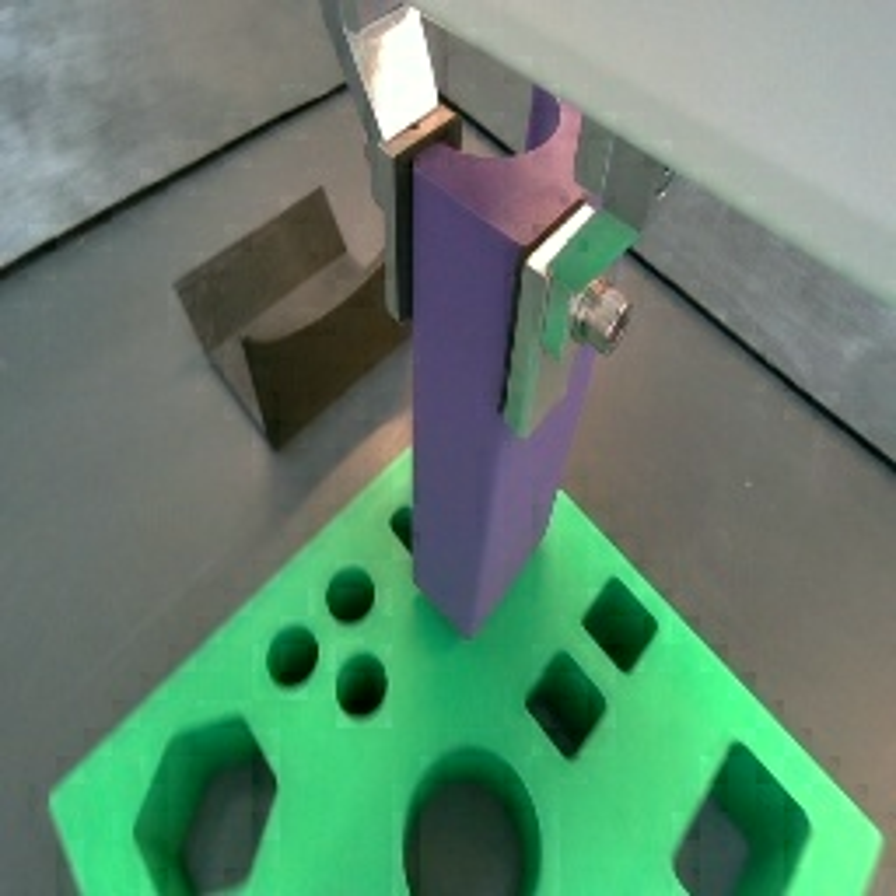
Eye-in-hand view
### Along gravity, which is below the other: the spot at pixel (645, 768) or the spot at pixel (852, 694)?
spot at pixel (852, 694)

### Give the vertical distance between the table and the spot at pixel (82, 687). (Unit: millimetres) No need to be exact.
0

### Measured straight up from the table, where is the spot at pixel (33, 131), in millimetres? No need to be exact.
50

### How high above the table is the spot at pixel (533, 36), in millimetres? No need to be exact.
241

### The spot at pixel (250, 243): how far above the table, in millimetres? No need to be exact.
35

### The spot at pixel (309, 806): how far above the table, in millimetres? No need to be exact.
50

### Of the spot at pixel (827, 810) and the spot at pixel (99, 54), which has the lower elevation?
spot at pixel (827, 810)

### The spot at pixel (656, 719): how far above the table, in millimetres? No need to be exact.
50

